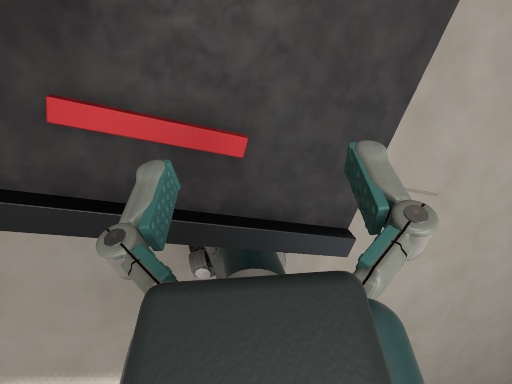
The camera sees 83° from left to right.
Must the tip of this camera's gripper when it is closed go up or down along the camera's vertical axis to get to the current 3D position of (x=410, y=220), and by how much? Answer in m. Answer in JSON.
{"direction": "down", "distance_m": 0.020}

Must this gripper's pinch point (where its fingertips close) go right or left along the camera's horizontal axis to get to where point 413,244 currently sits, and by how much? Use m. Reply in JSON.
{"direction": "right", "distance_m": 0.044}

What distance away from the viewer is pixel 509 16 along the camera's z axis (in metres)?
1.286

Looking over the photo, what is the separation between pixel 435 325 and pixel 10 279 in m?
2.986

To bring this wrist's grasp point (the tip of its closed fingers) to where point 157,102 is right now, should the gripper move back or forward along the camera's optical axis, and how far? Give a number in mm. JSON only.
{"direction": "forward", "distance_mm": 215}

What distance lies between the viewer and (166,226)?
0.353ft

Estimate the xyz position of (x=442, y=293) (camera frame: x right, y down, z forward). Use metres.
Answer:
(1.452, 0.790, 2.239)

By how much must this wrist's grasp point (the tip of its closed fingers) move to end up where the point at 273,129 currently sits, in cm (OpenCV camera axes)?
(2.2, -7.1, 26.3)

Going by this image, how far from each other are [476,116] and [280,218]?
1.594m

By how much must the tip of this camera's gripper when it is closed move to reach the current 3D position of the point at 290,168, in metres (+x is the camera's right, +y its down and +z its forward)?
(0.048, -0.022, 0.297)

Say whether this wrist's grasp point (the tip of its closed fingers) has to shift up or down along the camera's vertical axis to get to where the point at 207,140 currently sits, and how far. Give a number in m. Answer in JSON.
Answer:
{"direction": "up", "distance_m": 0.052}

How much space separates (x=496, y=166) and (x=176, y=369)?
222.2 centimetres

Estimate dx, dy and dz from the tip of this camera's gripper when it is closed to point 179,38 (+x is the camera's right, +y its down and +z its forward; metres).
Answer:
(-0.084, -0.153, 0.189)

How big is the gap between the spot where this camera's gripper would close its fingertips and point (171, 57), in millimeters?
257

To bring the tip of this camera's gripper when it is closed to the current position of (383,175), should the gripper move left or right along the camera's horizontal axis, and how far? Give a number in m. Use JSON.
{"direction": "right", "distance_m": 0.041}

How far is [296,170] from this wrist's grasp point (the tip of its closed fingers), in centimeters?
30.7

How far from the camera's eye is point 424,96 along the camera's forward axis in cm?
138.0

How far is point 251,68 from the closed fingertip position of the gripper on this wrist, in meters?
0.258

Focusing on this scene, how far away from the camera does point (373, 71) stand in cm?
37.6

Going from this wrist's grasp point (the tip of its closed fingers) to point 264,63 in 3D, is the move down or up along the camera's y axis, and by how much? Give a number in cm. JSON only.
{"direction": "up", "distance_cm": 14.0}
